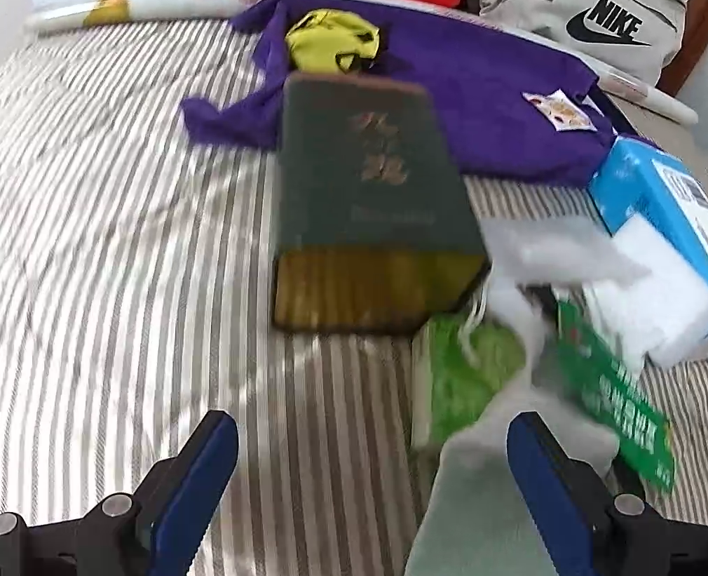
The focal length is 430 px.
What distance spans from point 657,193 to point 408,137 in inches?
7.15

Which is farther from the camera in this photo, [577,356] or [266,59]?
[266,59]

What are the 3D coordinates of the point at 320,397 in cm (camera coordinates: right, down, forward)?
(-1.4, 4.5, 17.5)

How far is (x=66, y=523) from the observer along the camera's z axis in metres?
0.064

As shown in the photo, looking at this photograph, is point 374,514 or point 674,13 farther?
point 674,13

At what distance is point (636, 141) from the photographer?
0.846 ft

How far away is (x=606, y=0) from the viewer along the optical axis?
1.263 ft

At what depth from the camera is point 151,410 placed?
15.7cm

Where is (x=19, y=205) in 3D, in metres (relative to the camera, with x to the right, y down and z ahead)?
(-0.201, -0.051, 0.197)

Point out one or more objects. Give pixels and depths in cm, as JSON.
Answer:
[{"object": "purple cloth", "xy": [484, 98], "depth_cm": 33.9}, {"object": "white foam block", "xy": [659, 309], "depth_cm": 18.5}, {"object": "yellow pouch", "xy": [335, 38], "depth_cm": 27.5}, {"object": "blue box", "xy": [688, 231], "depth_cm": 21.0}, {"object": "dark green book", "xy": [373, 189], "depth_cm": 15.7}, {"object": "grey Nike bag", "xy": [582, 7], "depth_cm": 39.4}]

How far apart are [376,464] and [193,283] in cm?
11.6

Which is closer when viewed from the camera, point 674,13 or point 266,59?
point 266,59

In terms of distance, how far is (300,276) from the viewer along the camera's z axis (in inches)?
5.99

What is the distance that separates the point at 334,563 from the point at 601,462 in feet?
0.375

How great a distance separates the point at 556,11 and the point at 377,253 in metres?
0.480

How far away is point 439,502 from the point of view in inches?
5.51

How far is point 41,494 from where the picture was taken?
12.5cm

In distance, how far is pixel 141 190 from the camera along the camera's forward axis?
0.219 metres
